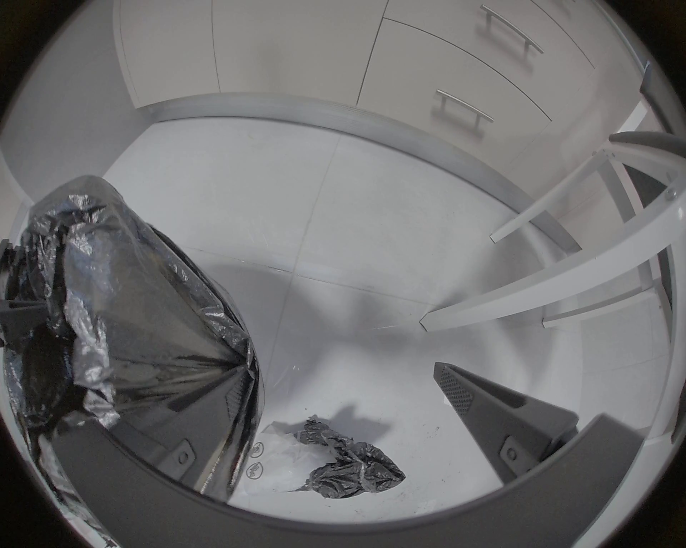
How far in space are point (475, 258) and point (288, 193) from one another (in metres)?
0.46

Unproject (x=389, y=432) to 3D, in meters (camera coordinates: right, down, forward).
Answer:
(0.073, 0.256, 0.236)

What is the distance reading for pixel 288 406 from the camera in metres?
0.23

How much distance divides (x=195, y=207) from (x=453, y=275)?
1.845 feet

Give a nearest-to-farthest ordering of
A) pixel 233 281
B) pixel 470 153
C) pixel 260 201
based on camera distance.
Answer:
pixel 233 281 < pixel 260 201 < pixel 470 153

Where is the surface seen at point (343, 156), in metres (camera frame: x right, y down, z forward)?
(-0.004, -0.302, 0.426)

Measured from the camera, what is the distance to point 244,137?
1.292 feet

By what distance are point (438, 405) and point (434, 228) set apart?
14.53 inches

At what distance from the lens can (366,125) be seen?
0.42 meters

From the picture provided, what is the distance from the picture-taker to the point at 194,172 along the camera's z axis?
1.070ft

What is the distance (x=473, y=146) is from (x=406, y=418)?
63.5 cm

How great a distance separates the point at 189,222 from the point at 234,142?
0.27 meters

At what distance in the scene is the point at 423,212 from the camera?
1.351 feet

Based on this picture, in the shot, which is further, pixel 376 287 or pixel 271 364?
pixel 376 287

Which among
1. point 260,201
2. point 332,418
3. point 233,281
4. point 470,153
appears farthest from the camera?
point 470,153

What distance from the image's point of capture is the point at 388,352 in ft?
0.94

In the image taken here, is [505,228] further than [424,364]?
Yes

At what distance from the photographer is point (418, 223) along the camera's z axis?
0.40 meters

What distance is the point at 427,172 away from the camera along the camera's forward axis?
0.48m

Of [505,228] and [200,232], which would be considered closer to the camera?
[200,232]

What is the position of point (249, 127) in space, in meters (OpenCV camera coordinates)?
(-0.279, -0.425, 0.412)

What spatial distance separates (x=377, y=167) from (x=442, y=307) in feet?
1.22

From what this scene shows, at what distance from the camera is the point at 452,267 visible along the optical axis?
1.230 ft
